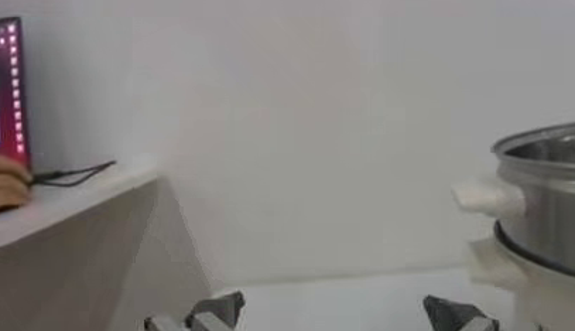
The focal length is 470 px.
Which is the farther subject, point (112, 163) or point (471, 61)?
point (112, 163)

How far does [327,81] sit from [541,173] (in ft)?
1.385

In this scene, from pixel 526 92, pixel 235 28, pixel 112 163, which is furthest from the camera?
pixel 112 163

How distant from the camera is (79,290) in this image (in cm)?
81.3

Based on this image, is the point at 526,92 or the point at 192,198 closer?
the point at 526,92

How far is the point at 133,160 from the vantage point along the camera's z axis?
0.760m

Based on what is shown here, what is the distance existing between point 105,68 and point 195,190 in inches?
9.22

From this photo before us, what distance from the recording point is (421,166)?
0.674 m

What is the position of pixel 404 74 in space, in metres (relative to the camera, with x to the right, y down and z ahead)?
(0.168, -0.130, 0.662)

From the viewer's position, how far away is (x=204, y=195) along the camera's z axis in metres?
0.745

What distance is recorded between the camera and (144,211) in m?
0.768

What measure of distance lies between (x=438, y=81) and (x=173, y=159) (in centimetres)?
41.9

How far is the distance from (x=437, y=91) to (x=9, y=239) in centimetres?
54.5

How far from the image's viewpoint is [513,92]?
0.636 metres

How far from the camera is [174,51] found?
72.3cm

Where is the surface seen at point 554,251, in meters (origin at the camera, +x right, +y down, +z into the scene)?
(0.178, 0.057, 0.296)

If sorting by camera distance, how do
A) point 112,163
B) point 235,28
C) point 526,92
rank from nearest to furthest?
point 526,92, point 235,28, point 112,163

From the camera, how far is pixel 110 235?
30.94 inches

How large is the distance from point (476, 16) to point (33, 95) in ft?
2.273

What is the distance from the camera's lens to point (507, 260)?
34.4 cm

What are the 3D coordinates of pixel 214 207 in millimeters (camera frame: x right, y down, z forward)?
(-115, 67, 745)

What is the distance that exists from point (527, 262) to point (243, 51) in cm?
50.9

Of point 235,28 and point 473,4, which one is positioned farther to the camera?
point 235,28
